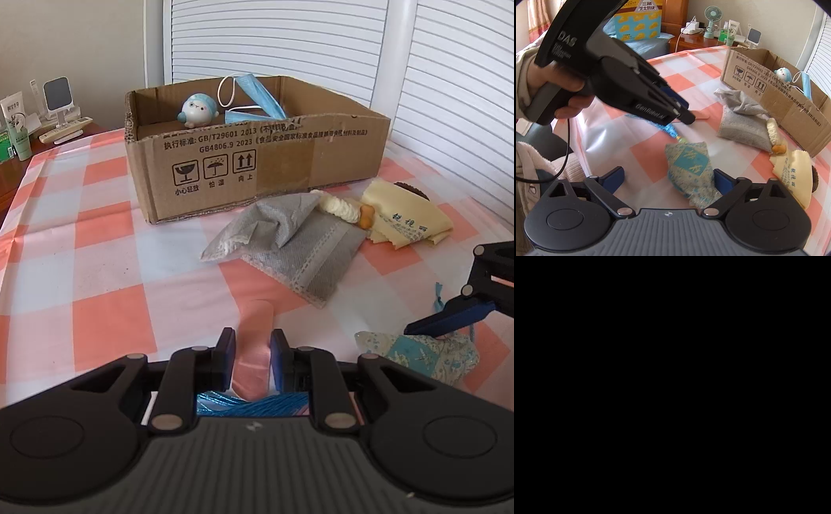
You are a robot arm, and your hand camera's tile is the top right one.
quick q: the blue patterned sachet at (691, 167) under 6.5 cm from the cam?
(A) No
(B) Yes
A
Guess how far the spot at pixel (619, 96) is from the lens.
(A) 9.1 cm
(B) 4.3 cm
A
Looking at this photo, what's the depth of the spot at pixel (786, 202)?
(A) 4.9 cm
(B) 2.5 cm
A
Compute the depth of the spot at pixel (609, 79) in camera coordinates.
(A) 16.3 cm
(B) 32.5 cm
(C) 8.2 cm
(D) 64.9 cm
C
Let me know whether the spot at pixel (588, 155) is farther from the camera than 37 cm.
(A) No
(B) Yes
A
